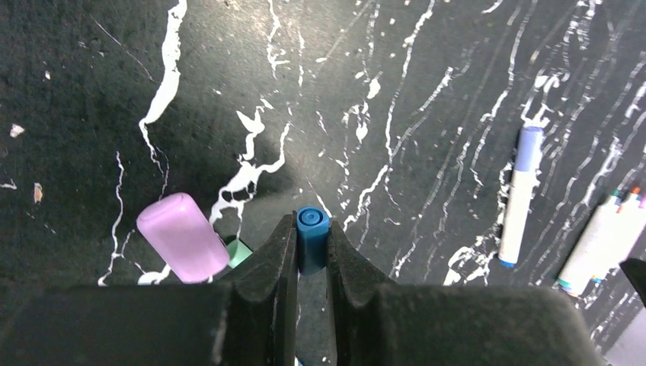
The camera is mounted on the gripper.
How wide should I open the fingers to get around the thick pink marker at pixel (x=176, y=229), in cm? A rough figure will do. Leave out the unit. 2
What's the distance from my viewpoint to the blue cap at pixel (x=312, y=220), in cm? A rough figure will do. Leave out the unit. 13
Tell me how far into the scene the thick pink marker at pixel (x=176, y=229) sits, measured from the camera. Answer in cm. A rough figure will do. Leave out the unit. 13
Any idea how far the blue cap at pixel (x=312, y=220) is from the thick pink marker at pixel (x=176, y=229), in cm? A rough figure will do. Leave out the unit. 6
